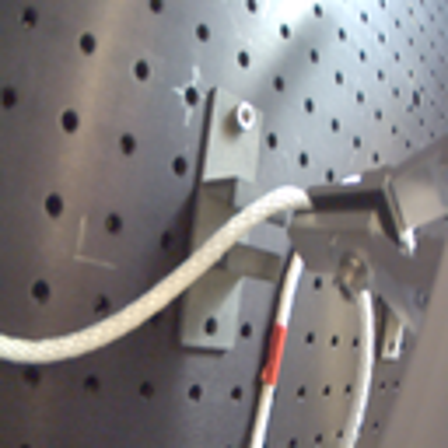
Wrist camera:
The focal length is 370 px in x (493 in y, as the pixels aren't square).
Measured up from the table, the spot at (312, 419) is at 0.0 cm.
